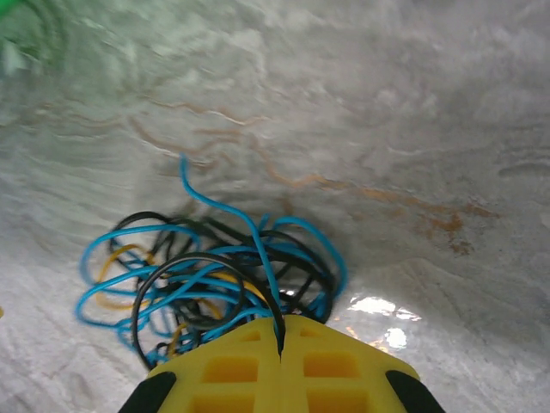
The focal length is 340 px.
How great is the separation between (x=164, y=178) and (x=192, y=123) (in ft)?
0.097

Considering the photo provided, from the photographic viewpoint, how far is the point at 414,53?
8.8 centimetres

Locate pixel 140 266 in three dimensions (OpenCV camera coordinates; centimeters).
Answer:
(-6.8, 3.0, 16.8)

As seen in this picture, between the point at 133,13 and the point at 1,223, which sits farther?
the point at 1,223

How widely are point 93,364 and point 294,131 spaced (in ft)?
0.678

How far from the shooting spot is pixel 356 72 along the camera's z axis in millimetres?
97

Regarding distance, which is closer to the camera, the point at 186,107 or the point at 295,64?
the point at 295,64

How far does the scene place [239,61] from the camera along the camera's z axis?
11.6 cm

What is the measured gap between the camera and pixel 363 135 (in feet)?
0.326

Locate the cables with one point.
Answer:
(206, 284)

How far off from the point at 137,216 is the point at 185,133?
50 mm

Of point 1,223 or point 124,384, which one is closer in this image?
point 124,384

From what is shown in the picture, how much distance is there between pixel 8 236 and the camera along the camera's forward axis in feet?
0.798

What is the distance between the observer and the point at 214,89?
0.123 metres

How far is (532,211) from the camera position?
3.23 inches

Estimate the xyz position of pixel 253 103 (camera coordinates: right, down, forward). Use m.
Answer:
(-0.008, -0.036, 0.116)

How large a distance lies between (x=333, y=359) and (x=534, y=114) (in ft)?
0.240

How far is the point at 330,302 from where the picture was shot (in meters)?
0.114
